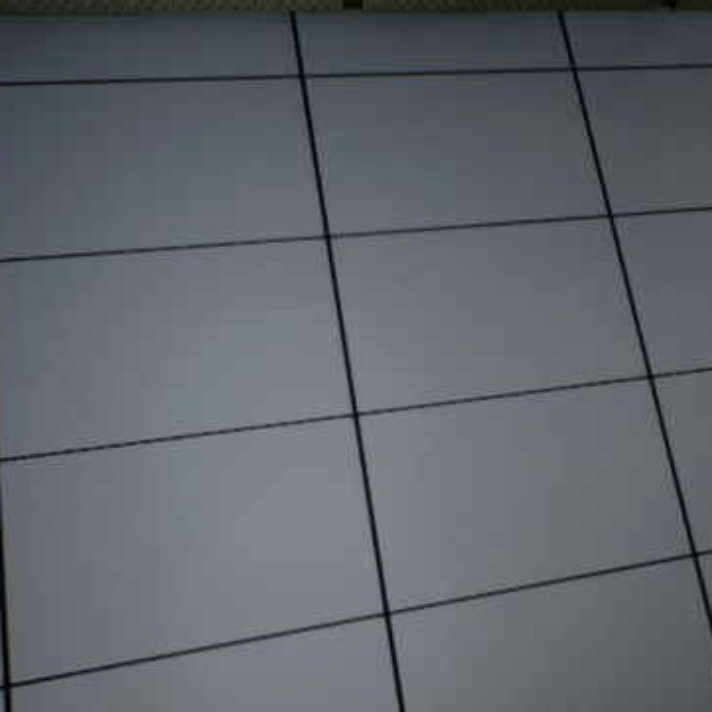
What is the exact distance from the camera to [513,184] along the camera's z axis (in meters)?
1.83

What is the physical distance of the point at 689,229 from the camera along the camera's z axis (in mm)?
1823

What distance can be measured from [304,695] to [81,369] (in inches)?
36.2

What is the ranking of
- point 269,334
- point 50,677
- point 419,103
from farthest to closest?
1. point 419,103
2. point 269,334
3. point 50,677

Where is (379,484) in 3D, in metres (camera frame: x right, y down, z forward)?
(0.06, 0.32, 1.52)

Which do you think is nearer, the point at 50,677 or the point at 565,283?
the point at 50,677

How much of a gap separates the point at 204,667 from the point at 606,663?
3.11 ft

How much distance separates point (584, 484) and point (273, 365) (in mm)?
850

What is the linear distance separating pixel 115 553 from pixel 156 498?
5.8 inches

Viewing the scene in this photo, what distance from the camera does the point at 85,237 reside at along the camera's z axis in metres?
1.69

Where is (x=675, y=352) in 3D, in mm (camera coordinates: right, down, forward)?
(895, -6, 1689)

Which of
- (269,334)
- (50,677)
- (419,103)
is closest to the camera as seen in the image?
(50,677)

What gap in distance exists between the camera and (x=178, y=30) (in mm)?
1915

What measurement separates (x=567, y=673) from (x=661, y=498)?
0.52 m

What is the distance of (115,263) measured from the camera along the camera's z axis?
1.68 meters

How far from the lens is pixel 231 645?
138 cm

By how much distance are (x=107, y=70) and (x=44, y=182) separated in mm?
363

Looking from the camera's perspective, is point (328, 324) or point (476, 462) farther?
point (328, 324)

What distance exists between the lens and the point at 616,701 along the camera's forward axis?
4.51 ft

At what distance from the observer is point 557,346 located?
1674 mm

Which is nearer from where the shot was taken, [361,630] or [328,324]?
[361,630]

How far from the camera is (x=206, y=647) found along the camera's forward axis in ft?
4.53

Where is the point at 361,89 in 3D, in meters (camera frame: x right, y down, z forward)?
(0.03, -0.73, 1.90)
